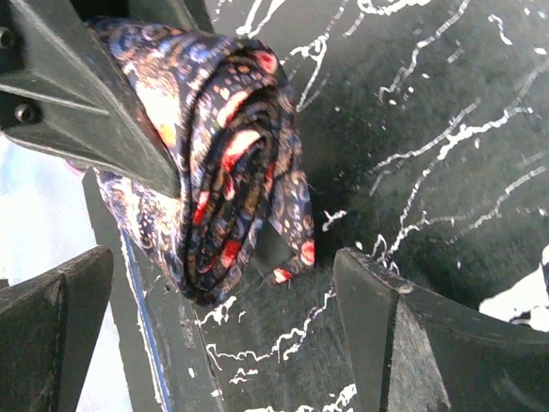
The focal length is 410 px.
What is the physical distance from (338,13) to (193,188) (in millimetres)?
131

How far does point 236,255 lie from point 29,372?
9.8 cm

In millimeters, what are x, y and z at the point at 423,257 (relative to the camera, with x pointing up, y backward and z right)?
(-21, -173, 61)

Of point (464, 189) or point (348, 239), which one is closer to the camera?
point (464, 189)

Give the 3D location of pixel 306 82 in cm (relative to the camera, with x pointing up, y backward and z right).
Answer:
(6.6, -22.0, 1.7)

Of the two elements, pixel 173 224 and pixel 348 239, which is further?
pixel 348 239

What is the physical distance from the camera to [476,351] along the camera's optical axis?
64 millimetres

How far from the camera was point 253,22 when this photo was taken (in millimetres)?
252

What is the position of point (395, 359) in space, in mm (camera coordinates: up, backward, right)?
(-35, -95, 27)

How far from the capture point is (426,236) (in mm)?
172

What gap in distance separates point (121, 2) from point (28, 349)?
145 millimetres

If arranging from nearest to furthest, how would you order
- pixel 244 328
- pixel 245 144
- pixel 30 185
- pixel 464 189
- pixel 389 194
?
pixel 245 144 → pixel 464 189 → pixel 389 194 → pixel 244 328 → pixel 30 185

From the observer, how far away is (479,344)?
63 mm

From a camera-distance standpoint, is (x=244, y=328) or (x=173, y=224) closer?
(x=173, y=224)

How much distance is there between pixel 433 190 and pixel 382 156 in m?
0.028

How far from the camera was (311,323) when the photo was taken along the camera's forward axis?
0.691 feet

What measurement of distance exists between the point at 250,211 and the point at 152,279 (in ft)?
0.645

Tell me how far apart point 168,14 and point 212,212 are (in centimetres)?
8.1

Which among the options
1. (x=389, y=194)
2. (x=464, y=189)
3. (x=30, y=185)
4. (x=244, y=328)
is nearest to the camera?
(x=464, y=189)

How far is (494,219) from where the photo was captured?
0.155 meters

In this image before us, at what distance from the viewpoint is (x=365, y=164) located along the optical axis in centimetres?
19.3

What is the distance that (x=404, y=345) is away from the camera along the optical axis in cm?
9.1

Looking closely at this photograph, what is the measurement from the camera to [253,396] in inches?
9.34
